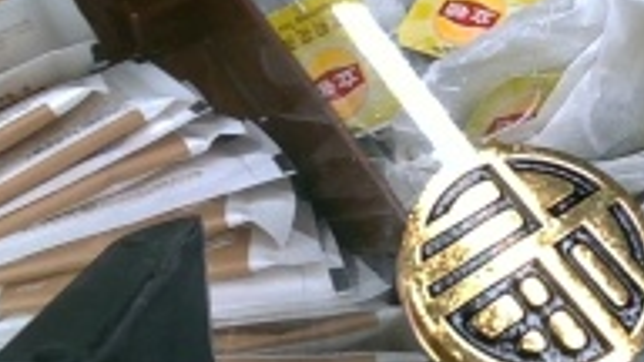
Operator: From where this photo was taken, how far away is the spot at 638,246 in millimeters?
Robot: around 86mm
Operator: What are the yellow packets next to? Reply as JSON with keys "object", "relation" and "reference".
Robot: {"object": "yellow packets", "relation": "next to", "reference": "dark brown divider"}
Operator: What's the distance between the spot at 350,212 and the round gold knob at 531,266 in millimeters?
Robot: around 53mm
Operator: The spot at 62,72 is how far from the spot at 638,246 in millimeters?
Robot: around 121mm
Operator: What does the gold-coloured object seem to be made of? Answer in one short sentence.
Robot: It seems to be made of metal.
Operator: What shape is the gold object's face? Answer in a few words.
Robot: Round, like a disc.
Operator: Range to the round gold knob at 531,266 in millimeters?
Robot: around 87mm
